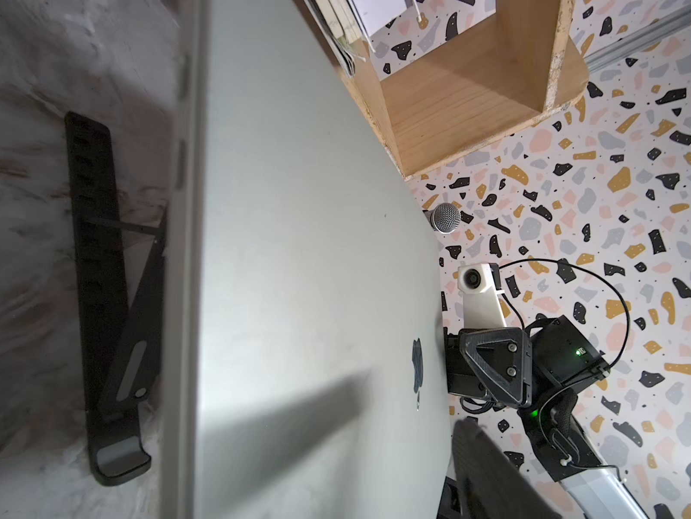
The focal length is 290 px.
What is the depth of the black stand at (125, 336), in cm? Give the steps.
Real size ≈ 23.5 cm
Edges: (114, 170), (136, 477)
Size in the image = sqrt((136 - 114)^2 + (477 - 170)^2) = 308 px
Depth = focal length * real size / size in the image = 290 * 23.5 / 308 = 22.1 cm
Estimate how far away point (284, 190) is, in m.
0.062
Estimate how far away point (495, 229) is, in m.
0.775
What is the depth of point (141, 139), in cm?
30.0
